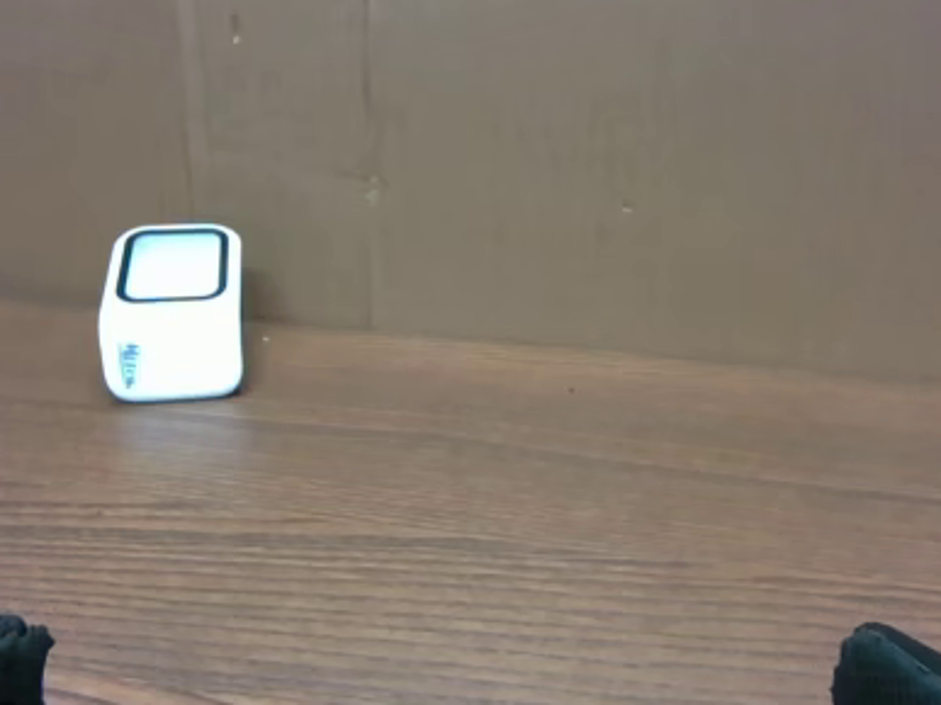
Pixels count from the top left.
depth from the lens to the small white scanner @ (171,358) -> Approximately 0.515 meters.
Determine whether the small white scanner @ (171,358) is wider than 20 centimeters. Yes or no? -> no
